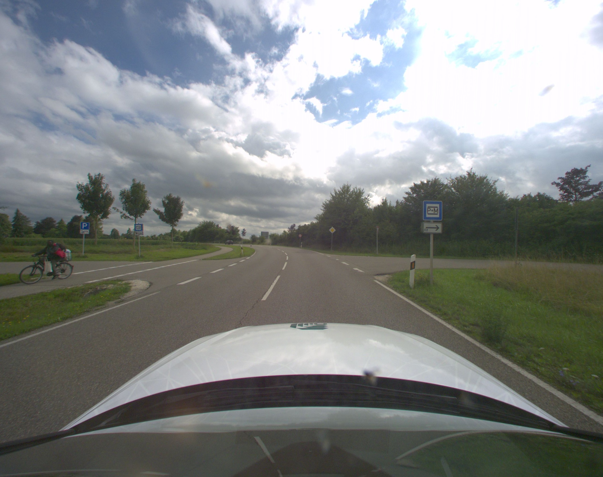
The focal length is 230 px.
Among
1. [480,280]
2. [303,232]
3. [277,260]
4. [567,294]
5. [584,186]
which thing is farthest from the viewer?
[303,232]

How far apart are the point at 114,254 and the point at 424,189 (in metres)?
31.9

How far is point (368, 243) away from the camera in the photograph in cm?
2865

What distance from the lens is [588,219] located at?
1577 centimetres

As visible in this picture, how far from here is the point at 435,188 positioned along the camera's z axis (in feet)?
79.3

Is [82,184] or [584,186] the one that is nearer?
[82,184]

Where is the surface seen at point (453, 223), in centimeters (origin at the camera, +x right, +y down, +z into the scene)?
(1463, -131, 2239)

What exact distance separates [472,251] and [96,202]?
36149mm

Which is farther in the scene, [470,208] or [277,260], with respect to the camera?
[470,208]

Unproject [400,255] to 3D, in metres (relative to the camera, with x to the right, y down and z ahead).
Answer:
(8.17, 1.58, 19.33)

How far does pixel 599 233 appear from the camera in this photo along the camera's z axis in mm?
15827

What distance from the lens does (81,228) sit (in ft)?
59.5

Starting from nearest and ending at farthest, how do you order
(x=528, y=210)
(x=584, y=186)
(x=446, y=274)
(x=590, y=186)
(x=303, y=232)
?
1. (x=446, y=274)
2. (x=528, y=210)
3. (x=590, y=186)
4. (x=584, y=186)
5. (x=303, y=232)

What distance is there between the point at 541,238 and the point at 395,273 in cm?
1771

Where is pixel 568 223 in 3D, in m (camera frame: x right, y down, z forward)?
(18.98, -0.95, 16.32)

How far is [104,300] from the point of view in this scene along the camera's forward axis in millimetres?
5891

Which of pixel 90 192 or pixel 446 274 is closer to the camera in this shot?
pixel 446 274

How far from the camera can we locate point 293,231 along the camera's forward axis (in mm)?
61456

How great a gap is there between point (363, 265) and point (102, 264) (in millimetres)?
17032

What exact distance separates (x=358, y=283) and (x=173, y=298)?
5.57 meters

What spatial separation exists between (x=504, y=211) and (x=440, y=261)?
11.5 m

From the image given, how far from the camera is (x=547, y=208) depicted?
1995 cm

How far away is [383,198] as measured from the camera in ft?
98.4
